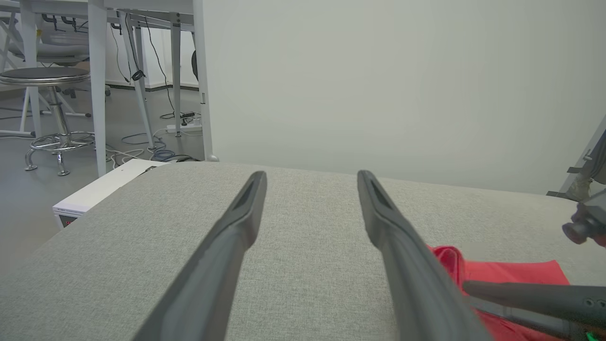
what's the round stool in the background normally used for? sitting on
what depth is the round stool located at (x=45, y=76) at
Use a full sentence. The distance between the lens and the round stool located at (x=45, y=76) is 956 millimetres.
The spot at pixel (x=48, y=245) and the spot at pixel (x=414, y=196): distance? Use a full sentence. Measured point to point, the spot at pixel (x=48, y=245) and the spot at pixel (x=414, y=196) are 585 millimetres apart.
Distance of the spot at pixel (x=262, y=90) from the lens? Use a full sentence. Measured from the camera, the spot at pixel (x=262, y=90) is 698 millimetres away.
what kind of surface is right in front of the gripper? it's a flat, speckled grey surface that looks like fabric.
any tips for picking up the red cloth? pinch a raised fold and lift gently
